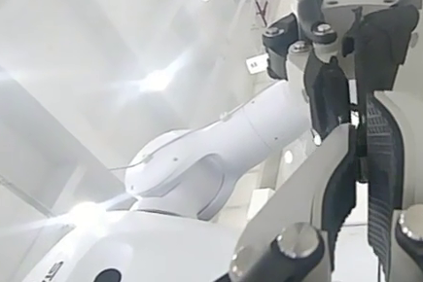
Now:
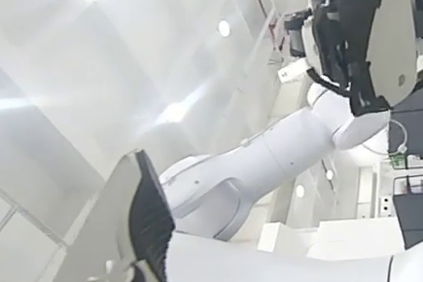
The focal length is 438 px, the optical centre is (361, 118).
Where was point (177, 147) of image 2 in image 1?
[160, 117]
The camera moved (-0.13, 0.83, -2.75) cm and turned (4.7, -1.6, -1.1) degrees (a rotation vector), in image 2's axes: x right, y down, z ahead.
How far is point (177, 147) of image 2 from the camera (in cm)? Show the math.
In image 1: (160, 117)
Lens distortion: small
With the camera's turn undone = (160, 117) rotated by (-4.7, 1.6, 1.1) degrees = (174, 149)
Disparity in x = 174 − 177 = -3 px, too small to triangulate
Depth by eye ≈ 555.1 cm
